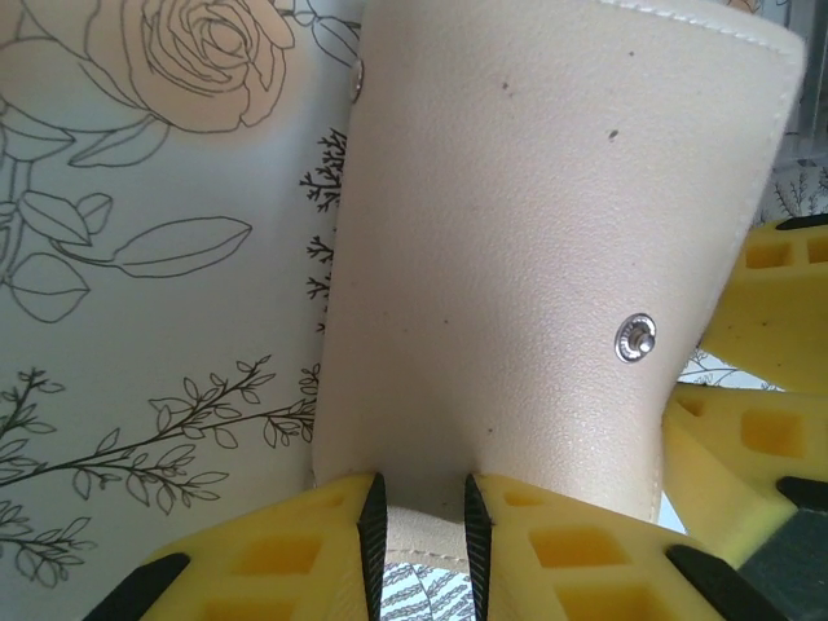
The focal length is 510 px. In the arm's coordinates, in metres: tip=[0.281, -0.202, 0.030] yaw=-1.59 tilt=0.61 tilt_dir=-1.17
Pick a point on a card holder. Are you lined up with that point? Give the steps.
Card holder: at (542, 259)
Going straight down, the gripper lands at: (428, 495)
Gap right in the picture ≈ 0.017 m
Gap up in the picture ≈ 0.043 m
Picture right, in the arm's axes = (cos(yaw), sin(yaw)) = (cos(-1.59), sin(-1.59)) = (-0.019, -1.000)
Picture up, in the arm's axes = (-sin(yaw), cos(yaw)) = (1.000, -0.019)
Move = gap right · picture right + gap up · picture up = 0.017 · (-0.019, -1.000) + 0.043 · (1.000, -0.019) = (0.043, -0.018) m
Goal = tip + move = (0.281, -0.202) + (0.043, -0.018) = (0.324, -0.220) m
Distance to move = √(0.043² + (-0.018)²) = 0.047 m
Lined up (within 0.02 m)? 0.047 ≥ 0.02, so no
